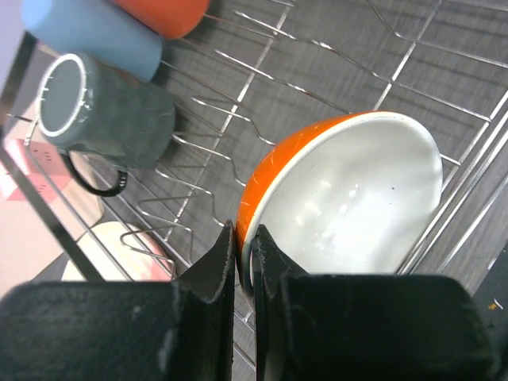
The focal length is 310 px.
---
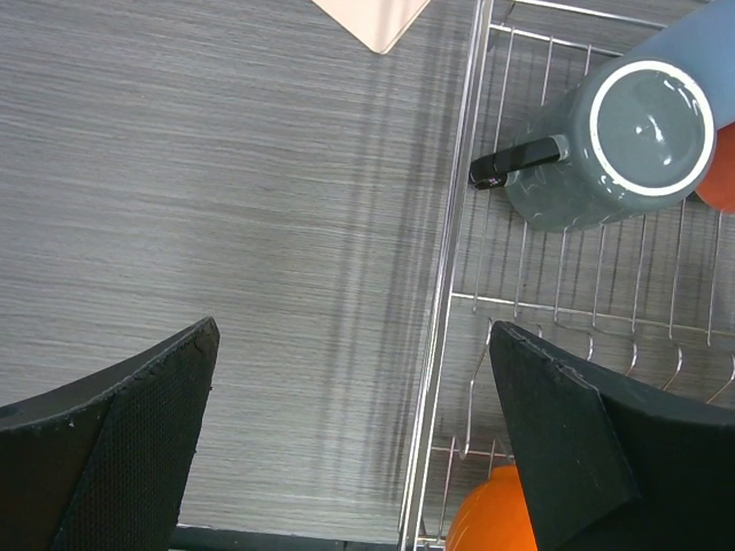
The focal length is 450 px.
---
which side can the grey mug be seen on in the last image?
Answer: right
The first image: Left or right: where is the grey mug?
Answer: left
